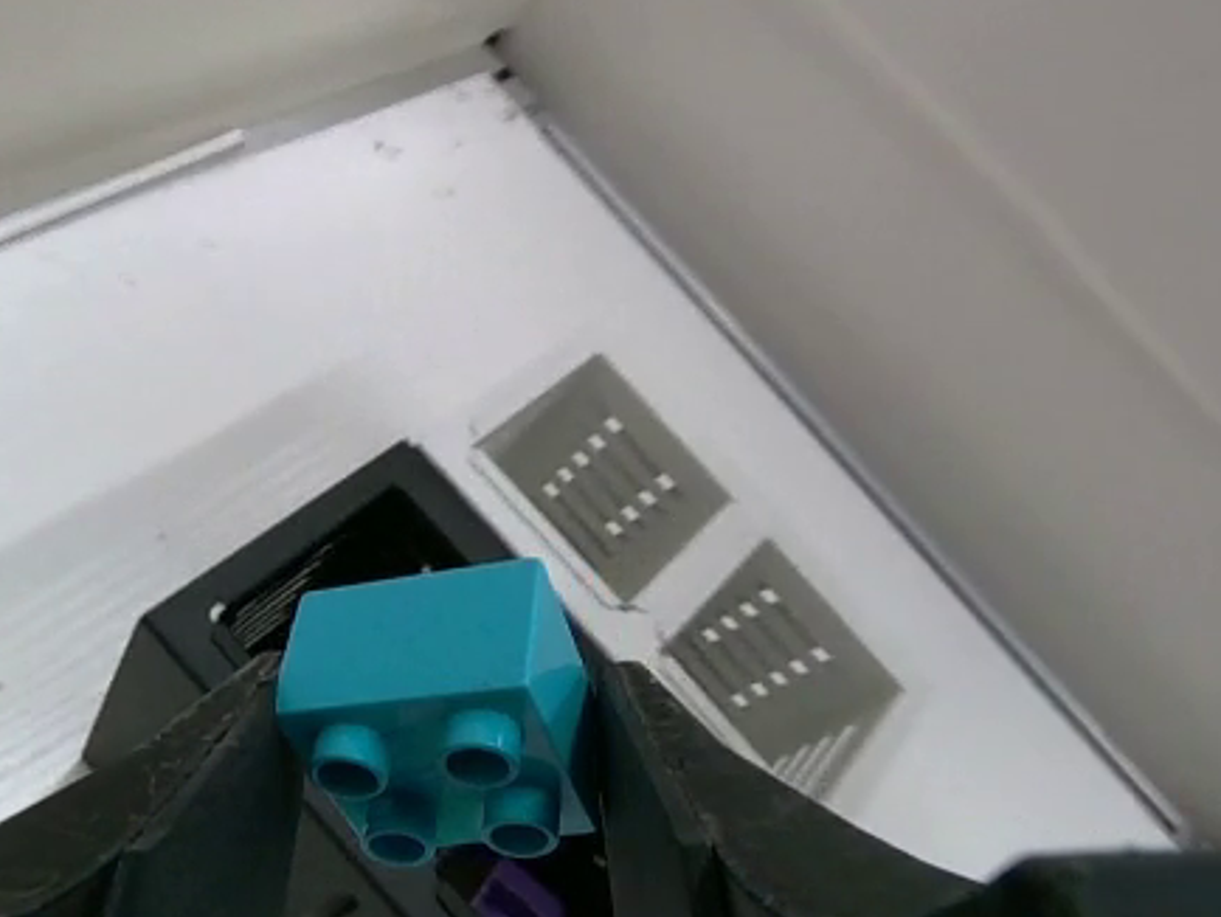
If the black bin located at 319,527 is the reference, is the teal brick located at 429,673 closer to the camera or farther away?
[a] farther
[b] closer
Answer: b
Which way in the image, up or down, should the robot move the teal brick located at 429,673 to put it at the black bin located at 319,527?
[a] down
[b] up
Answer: b
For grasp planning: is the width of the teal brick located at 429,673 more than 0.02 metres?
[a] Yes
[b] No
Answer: a
